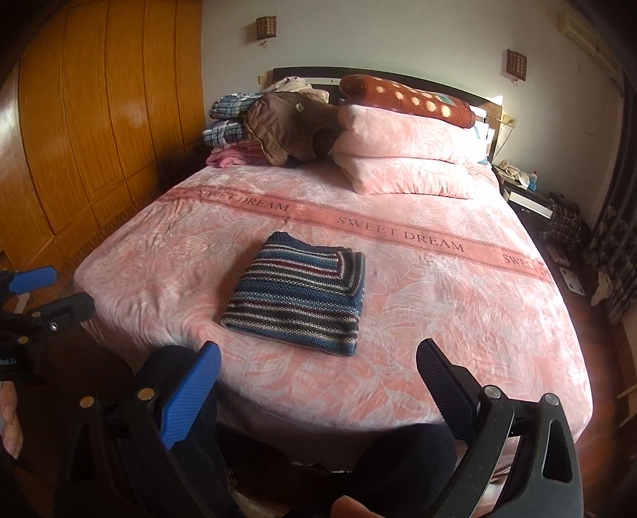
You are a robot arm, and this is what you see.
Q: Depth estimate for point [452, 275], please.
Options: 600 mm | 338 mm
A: 600 mm
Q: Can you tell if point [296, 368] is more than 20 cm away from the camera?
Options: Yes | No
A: Yes
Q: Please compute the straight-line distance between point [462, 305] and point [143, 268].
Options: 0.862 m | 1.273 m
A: 0.862 m
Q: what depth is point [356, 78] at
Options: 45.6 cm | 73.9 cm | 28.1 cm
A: 73.9 cm
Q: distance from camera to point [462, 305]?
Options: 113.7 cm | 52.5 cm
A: 52.5 cm
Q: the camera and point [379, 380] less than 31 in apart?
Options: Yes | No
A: Yes
